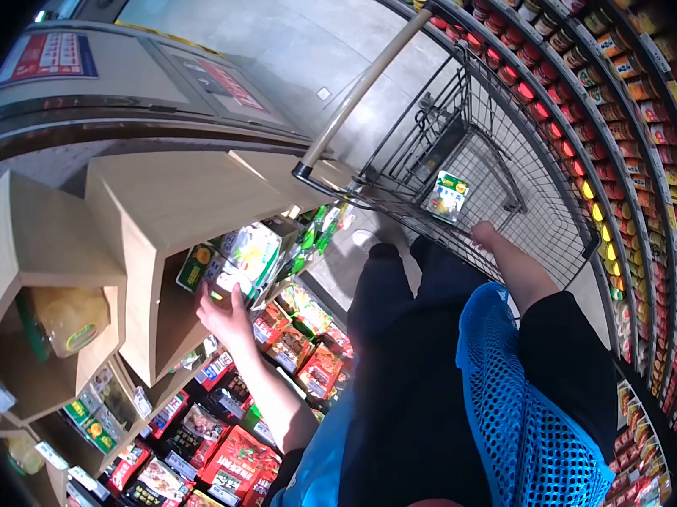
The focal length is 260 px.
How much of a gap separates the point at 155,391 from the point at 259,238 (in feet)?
1.680

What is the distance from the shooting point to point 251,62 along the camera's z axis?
1.289m

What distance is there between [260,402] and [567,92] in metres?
1.223

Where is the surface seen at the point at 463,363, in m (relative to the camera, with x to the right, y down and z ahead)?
(0.140, 0.123, 0.248)

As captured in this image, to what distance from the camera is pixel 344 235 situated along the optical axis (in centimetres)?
142.4

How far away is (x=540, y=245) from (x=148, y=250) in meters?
1.051

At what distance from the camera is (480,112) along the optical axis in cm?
98.4

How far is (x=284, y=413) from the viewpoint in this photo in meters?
0.373

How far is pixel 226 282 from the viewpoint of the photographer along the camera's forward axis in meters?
0.458

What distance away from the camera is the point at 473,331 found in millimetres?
308

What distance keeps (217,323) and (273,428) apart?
211 millimetres

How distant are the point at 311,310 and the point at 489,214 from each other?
104.2 cm

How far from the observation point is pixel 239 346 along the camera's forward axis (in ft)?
1.267

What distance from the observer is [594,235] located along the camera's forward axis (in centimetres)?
48.3

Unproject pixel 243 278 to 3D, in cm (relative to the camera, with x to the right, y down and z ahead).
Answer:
(-17.8, 4.6, 46.3)

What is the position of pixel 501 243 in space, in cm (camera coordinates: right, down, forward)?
(36.8, -2.4, 50.2)

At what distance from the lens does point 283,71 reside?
120.6 cm
